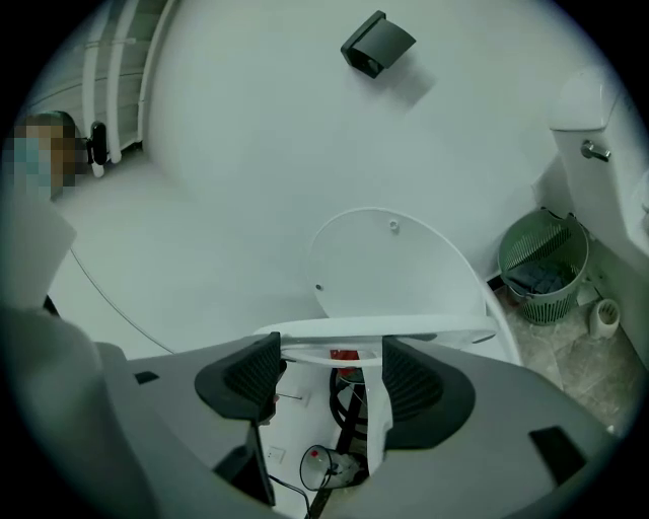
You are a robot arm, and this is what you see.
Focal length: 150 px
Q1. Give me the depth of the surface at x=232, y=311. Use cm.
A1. about 71 cm

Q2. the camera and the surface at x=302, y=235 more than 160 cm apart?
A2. no

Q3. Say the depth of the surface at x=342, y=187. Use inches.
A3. about 22 in

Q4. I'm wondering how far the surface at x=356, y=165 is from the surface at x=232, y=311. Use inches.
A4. about 35 in

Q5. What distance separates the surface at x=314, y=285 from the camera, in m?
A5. about 0.42 m

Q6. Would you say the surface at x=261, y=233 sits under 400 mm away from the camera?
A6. no

